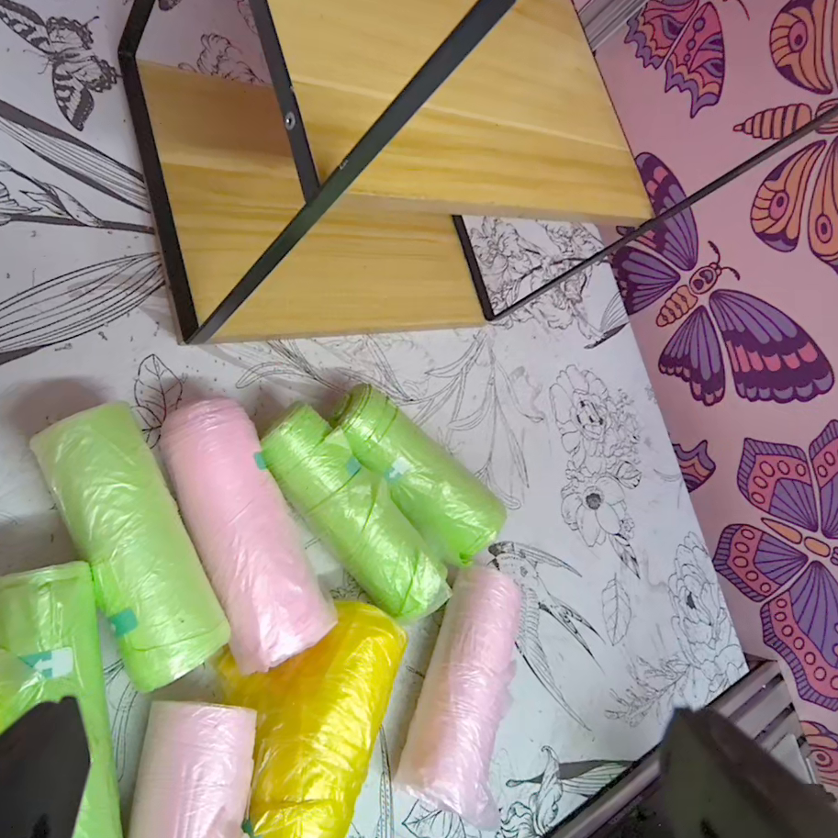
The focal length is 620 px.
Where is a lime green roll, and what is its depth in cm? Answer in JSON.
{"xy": [441, 496], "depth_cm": 42.2}
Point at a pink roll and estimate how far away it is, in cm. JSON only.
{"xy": [227, 491], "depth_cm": 33.9}
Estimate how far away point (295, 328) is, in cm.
44.0
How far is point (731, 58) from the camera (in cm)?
67.3
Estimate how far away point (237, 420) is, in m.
0.36
